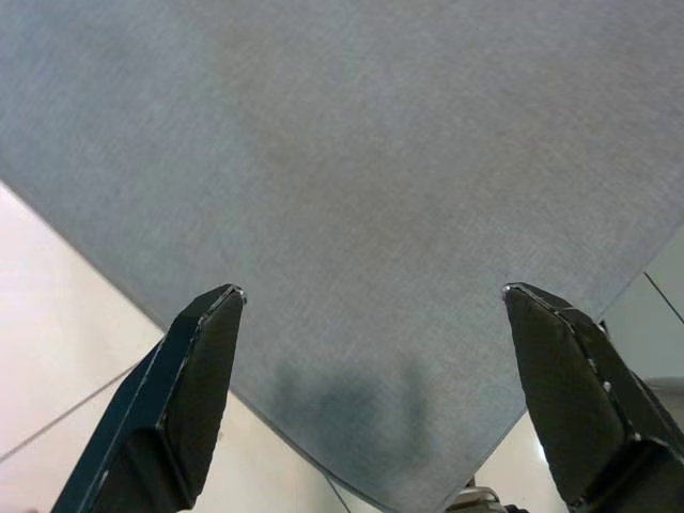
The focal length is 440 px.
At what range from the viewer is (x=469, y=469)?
23.0cm

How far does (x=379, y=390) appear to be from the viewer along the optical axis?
0.780 feet

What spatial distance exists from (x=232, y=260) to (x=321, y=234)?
53 mm

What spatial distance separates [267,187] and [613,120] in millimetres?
202

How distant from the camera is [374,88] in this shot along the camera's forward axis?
0.258 meters

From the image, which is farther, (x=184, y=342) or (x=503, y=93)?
(x=503, y=93)

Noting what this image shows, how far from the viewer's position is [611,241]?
0.788ft

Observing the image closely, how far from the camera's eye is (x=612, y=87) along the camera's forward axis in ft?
0.822

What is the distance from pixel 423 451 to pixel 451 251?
0.109 m

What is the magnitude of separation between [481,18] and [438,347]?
19.5 cm

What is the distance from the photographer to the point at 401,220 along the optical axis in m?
0.242

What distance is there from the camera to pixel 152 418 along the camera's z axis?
0.067 meters

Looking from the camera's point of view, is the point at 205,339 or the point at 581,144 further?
the point at 581,144

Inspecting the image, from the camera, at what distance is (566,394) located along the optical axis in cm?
8.3

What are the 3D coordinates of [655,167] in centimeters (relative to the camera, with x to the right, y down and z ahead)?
(17.5, -4.9, 24.4)

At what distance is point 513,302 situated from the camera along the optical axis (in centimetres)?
10.9

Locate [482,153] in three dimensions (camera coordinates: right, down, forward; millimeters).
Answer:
(78, -58, 247)

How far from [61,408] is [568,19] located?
2.862ft

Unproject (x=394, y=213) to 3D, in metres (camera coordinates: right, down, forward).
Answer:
(0.028, -0.023, 0.243)

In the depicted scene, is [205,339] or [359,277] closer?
[205,339]

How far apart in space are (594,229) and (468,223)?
7.1 centimetres
